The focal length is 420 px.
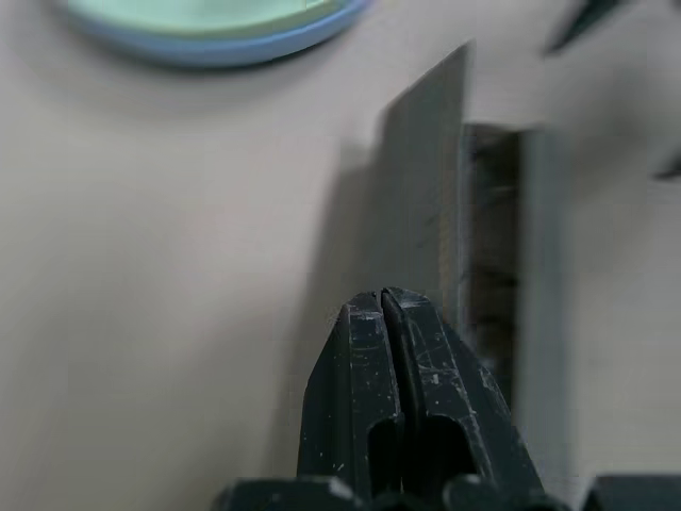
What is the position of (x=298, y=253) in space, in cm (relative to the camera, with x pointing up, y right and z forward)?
(0.2, -1.7, 17.1)

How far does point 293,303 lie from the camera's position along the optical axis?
163mm

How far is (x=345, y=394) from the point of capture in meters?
0.063

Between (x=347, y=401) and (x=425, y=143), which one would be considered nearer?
(x=347, y=401)

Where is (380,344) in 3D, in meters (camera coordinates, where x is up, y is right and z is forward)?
(-0.015, 0.007, 0.072)

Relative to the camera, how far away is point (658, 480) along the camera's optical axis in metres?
0.051

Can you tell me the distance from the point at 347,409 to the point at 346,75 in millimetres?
188

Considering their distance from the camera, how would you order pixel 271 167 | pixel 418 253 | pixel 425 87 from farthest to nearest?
pixel 271 167 > pixel 425 87 > pixel 418 253

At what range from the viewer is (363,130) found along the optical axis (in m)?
0.197

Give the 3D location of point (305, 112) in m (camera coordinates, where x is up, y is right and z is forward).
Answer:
(0.070, -0.016, 0.201)

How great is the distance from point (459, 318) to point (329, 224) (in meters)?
0.092

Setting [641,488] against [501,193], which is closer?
[641,488]

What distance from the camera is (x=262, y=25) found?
0.183 meters

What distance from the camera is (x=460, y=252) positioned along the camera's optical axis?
0.352ft

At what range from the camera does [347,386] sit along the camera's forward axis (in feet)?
0.211

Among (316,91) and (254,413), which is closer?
(254,413)

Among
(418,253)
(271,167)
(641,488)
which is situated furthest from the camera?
(271,167)

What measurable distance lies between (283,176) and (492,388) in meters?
0.143

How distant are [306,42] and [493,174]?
12.4cm

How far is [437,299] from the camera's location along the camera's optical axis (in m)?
0.105

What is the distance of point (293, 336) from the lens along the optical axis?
6.21 inches

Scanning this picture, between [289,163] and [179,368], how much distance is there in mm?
98

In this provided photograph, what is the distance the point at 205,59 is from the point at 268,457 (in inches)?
6.66
